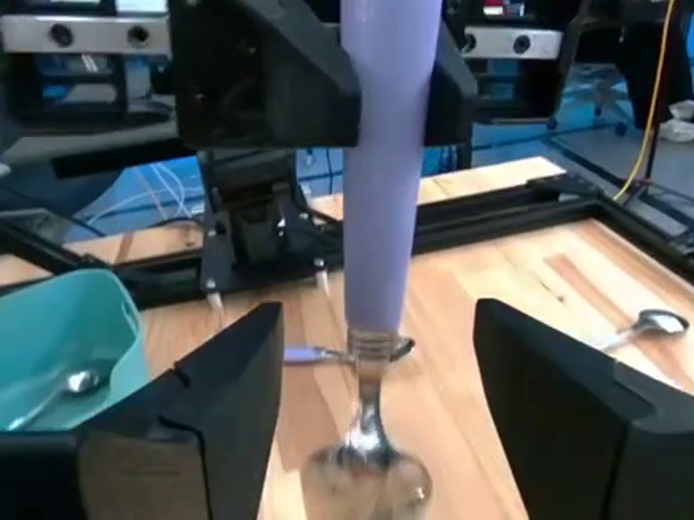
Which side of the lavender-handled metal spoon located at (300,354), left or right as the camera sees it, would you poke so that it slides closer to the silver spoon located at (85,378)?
right
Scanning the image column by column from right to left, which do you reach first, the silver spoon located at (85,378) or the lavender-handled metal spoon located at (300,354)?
the lavender-handled metal spoon
